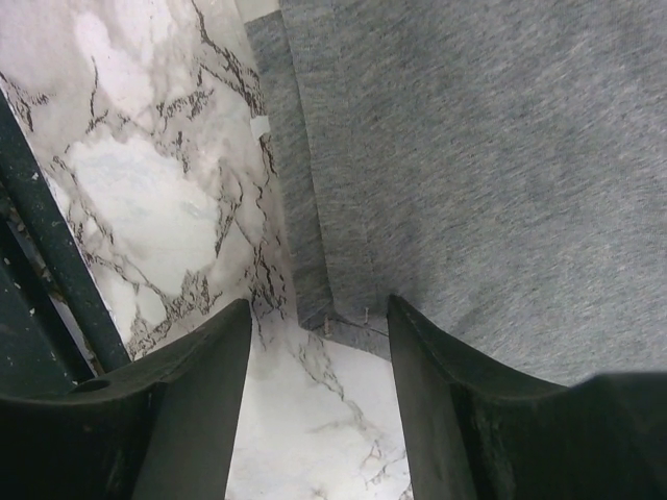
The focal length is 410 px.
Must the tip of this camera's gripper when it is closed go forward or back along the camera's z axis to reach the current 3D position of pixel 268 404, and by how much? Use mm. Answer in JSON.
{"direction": "forward", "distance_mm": 27}

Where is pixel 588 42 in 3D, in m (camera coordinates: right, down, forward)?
(0.070, -0.059, 0.113)

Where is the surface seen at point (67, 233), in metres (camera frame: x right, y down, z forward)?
(-0.098, -0.007, 0.148)

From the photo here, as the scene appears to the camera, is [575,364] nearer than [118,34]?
No

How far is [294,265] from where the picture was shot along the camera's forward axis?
145 mm

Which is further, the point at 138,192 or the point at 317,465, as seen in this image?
the point at 317,465

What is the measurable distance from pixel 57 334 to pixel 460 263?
160 millimetres

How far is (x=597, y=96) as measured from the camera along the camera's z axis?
0.392 feet

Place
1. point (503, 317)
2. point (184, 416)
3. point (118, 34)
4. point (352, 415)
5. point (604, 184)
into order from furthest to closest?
point (352, 415) > point (503, 317) > point (604, 184) > point (118, 34) > point (184, 416)

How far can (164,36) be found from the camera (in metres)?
0.112

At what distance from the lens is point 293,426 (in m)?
0.183

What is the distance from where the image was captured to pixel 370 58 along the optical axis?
11.5 cm

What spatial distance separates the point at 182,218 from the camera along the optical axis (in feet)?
0.447

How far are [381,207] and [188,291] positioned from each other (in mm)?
76

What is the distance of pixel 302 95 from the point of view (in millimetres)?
119

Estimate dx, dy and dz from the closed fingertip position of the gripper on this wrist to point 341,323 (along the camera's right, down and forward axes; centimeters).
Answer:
(0.8, 0.8, 0.7)

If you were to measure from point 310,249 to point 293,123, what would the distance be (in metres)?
0.043

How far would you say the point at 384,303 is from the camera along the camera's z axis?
0.152 m

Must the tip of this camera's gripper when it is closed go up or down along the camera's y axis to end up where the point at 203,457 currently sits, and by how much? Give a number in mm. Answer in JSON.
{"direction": "down", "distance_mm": 28}

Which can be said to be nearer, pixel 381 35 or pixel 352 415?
pixel 381 35

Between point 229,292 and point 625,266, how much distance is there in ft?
0.471

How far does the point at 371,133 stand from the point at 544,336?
0.348 ft

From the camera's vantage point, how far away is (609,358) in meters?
0.166

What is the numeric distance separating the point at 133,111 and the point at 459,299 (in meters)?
0.125

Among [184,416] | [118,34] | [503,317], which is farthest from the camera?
[503,317]

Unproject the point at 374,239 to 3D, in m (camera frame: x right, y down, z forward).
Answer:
(0.013, -0.004, 0.140)

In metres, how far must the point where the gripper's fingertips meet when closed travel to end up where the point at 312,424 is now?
0.066
